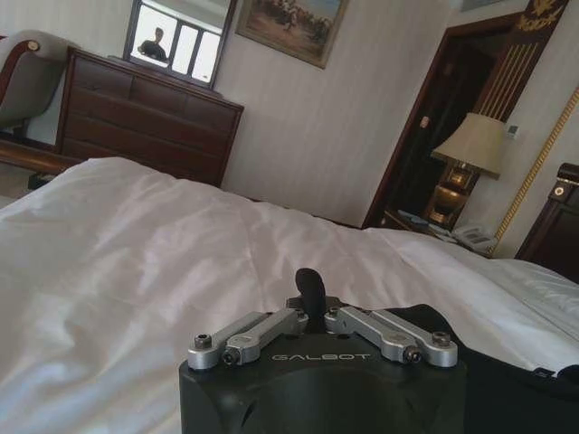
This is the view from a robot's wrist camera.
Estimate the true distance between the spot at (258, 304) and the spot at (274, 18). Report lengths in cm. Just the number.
285.6

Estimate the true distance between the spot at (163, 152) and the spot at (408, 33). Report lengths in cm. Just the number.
236.5

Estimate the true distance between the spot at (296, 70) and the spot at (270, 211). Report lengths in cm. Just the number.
219.8

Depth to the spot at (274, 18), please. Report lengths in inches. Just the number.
112.6

